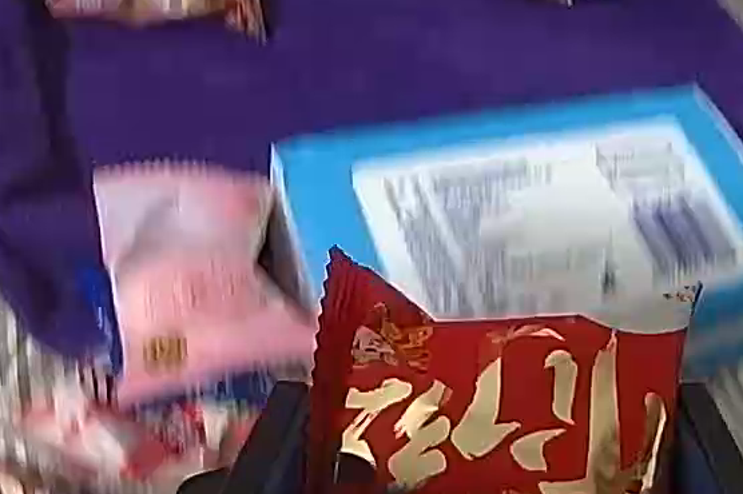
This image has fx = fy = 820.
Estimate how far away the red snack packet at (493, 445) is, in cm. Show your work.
Actual size: about 4.7 cm
Edges: (311, 409), (665, 479)
Size in pixels = sqrt((665 - 311)^2 + (479 - 409)^2) = 361 px
Depth = focal length * actual size / size in pixels = 820 * 4.7 / 361 = 10.7 cm
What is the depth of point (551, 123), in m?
0.264
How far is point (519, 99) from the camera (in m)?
0.352
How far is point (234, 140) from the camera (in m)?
0.303
